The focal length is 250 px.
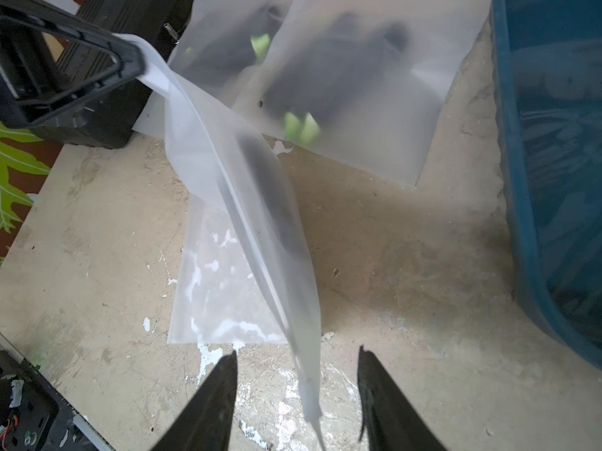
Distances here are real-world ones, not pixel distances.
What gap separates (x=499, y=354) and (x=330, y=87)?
28.3 centimetres

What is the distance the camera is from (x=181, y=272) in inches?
12.88

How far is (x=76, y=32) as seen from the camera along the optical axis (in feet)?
0.468

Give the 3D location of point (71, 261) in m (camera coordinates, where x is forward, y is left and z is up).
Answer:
(0.418, 0.390, -0.057)

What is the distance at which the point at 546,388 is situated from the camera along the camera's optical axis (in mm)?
183

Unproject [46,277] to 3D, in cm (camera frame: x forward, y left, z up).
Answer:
(43.1, 44.7, -8.5)

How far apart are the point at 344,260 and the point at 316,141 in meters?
0.132

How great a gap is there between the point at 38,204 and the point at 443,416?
29.64 inches

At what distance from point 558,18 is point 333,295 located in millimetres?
332

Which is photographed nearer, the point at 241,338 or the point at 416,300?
the point at 416,300

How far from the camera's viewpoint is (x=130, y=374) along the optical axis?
0.309m

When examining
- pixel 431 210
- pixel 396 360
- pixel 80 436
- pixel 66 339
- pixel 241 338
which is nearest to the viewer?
pixel 396 360

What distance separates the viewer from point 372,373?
8.3 centimetres

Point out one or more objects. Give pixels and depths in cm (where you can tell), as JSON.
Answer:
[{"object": "table", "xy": [404, 254], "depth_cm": 24.0}, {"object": "eggplant", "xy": [267, 187]}, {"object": "flat clear bag", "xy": [216, 281]}]

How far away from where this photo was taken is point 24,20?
13.2cm

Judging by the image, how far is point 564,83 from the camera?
232 mm

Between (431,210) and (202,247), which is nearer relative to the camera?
(431,210)

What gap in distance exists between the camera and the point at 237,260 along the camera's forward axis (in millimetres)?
302
